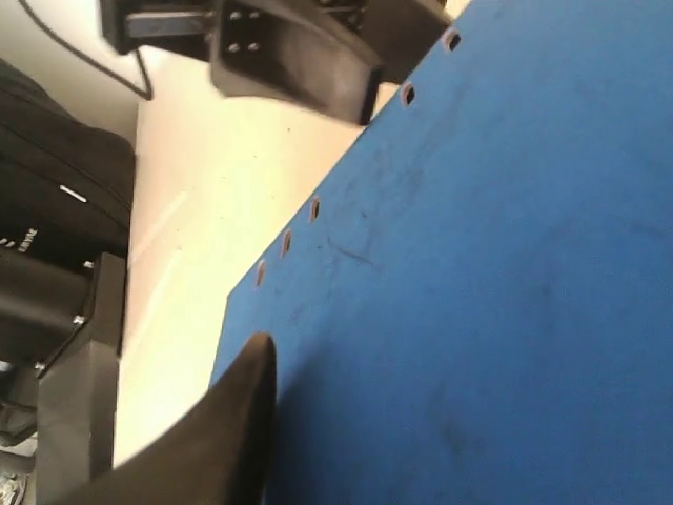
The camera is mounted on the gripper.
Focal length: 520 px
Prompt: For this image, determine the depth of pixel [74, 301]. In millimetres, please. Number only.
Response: 474

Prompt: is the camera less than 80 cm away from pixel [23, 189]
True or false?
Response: true

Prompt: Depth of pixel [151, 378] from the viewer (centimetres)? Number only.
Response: 40.3

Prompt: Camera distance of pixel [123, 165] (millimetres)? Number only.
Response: 659

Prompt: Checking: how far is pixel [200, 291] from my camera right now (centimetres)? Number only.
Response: 40.5

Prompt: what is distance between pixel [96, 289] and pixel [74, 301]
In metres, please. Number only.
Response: 0.022

